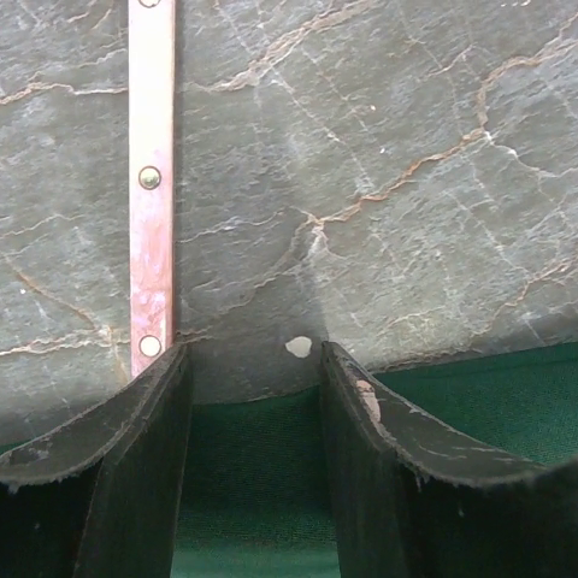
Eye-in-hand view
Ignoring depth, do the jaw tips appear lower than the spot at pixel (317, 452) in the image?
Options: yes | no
no

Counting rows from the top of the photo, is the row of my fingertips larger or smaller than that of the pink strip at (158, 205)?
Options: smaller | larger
larger

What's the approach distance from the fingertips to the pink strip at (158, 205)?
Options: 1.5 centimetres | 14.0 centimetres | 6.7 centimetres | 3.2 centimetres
3.2 centimetres

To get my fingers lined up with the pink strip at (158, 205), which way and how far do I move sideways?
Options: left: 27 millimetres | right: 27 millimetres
left: 27 millimetres

